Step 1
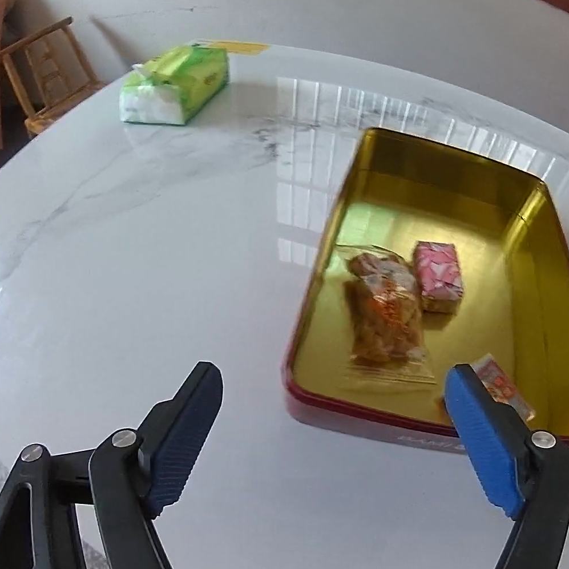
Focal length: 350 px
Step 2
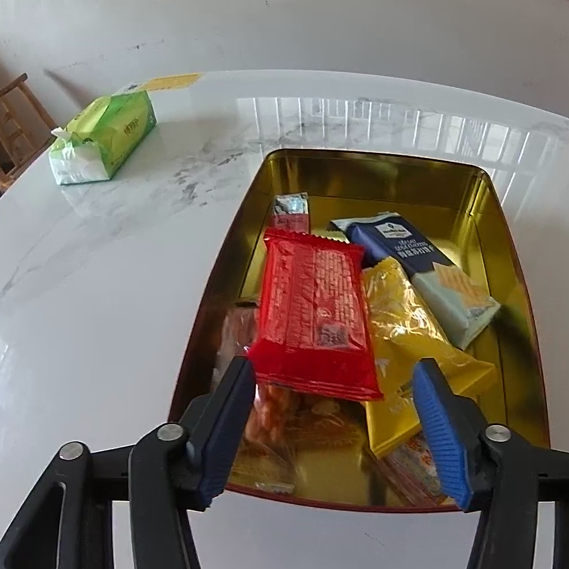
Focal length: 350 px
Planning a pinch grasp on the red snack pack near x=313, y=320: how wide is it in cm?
5.2
